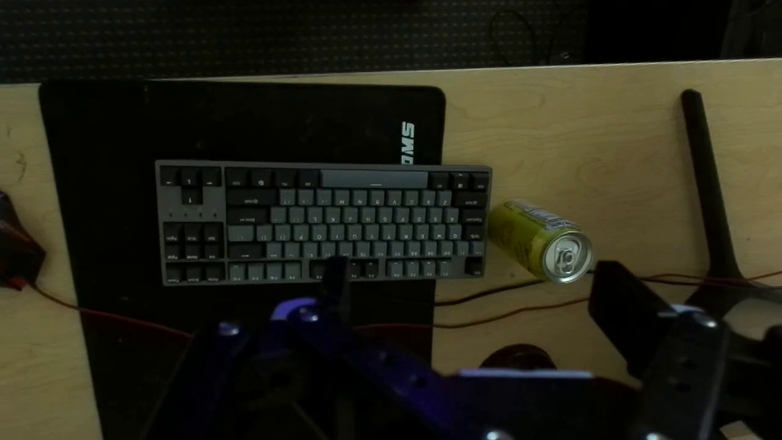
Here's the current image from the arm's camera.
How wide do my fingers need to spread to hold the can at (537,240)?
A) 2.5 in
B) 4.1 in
A)

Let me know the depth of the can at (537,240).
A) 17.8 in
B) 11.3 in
A)

